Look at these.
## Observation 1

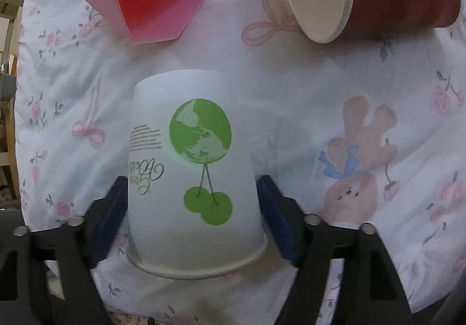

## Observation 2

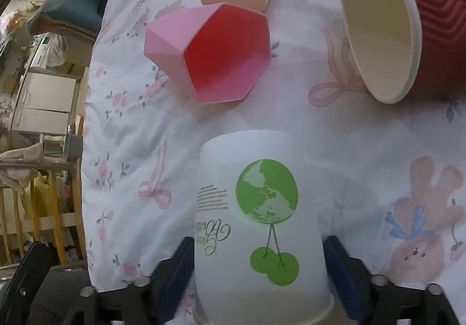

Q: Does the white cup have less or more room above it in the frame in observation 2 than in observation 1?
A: more
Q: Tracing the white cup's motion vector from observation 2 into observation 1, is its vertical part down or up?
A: up
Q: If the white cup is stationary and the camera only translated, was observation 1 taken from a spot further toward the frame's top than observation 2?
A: no
